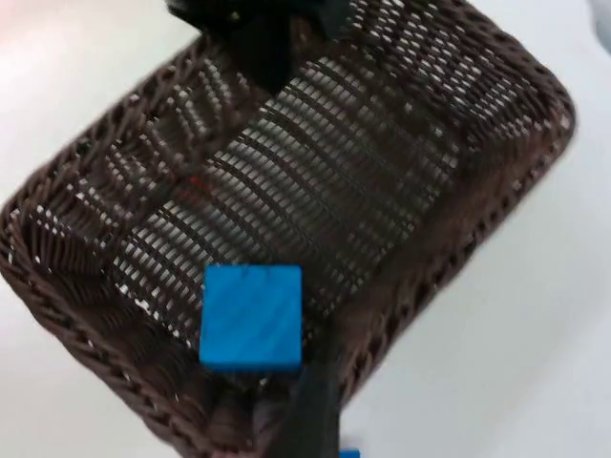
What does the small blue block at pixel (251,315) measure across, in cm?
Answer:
5.3 cm
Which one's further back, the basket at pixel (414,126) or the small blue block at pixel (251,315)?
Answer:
the basket
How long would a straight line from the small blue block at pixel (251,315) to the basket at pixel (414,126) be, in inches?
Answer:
8.7 in
